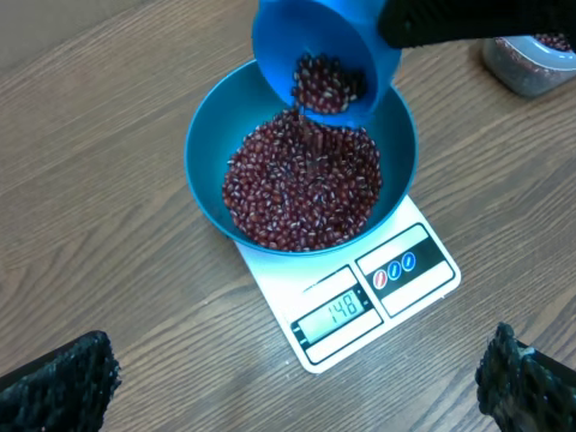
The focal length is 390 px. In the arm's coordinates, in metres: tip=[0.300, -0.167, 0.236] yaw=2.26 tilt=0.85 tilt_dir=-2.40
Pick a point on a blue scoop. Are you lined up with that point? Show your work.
Blue scoop: pixel (329, 28)
Spot straight below the gripper: (318, 370)
Offset right in the picture ~ 0.010 m
Offset up in the picture ~ 0.174 m
Picture right, in the arm's axes = (cos(yaw), sin(yaw)) = (cos(2.26), sin(2.26)) = (-0.636, 0.772)
Picture up, in the arm's axes = (-sin(yaw), cos(yaw)) = (-0.772, -0.636)
Move = offset right * picture right + offset up * picture up = 0.010 * (-0.636, 0.772) + 0.174 * (-0.772, -0.636) = (-0.141, -0.103) m
New position = tip + move = (0.300, -0.167) + (-0.141, -0.103) = (0.159, -0.270) m
Length of the move = sqrt((-0.141)**2 + (-0.103)**2) = 0.175 m
Lined up (within 0.02 m)? 0.175 >= 0.02, so no
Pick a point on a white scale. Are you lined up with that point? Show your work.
White scale: pixel (342, 294)
Spot straight below the gripper: (318, 370)
Offset right in the picture ~ 0.020 m
Offset up in the picture ~ 0.059 m
Picture right, in the arm's axes = (cos(yaw), sin(yaw)) = (cos(2.26), sin(2.26)) = (-0.636, 0.772)
Picture up, in the arm's axes = (-sin(yaw), cos(yaw)) = (-0.772, -0.636)
Move = offset right * picture right + offset up * picture up = 0.020 * (-0.636, 0.772) + 0.059 * (-0.772, -0.636) = (-0.058, -0.022) m
New position = tip + move = (0.300, -0.167) + (-0.058, -0.022) = (0.242, -0.189) m
Length of the move = sqrt((-0.058)**2 + (-0.022)**2) = 0.062 m
Lined up (within 0.02 m)? 0.062 >= 0.02, so no
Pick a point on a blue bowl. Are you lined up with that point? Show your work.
Blue bowl: pixel (240, 103)
Spot straight below the gripper: (318, 370)
Offset right in the picture ~ -0.063 m
Offset up in the picture ~ 0.206 m
Picture right, in the arm's axes = (cos(yaw), sin(yaw)) = (cos(2.26), sin(2.26)) = (-0.636, 0.772)
Picture up, in the arm's axes = (-sin(yaw), cos(yaw)) = (-0.772, -0.636)
Move = offset right * picture right + offset up * picture up = -0.063 * (-0.636, 0.772) + 0.206 * (-0.772, -0.636) = (-0.119, -0.180) m
New position = tip + move = (0.300, -0.167) + (-0.119, -0.180) = (0.181, -0.347) m
Length of the move = sqrt((-0.119)**2 + (-0.180)**2) = 0.216 m
Lined up (within 0.02 m)? 0.216 >= 0.02, so no
